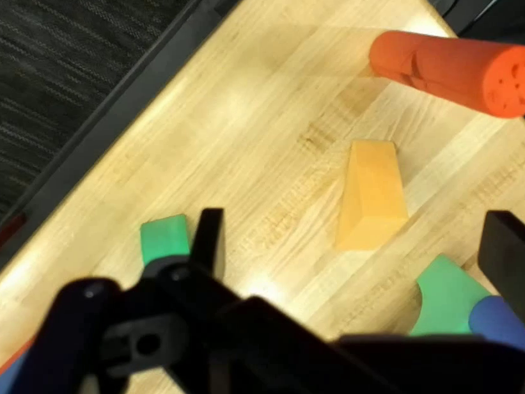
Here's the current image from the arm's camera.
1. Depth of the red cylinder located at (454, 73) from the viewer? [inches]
10.1 in
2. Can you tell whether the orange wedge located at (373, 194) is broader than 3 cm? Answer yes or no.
yes
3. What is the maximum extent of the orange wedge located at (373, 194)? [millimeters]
97 mm
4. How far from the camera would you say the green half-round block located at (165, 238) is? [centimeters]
36.8 cm
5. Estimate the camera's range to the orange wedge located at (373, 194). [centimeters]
37.1 cm
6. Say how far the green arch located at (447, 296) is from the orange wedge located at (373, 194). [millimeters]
124 mm
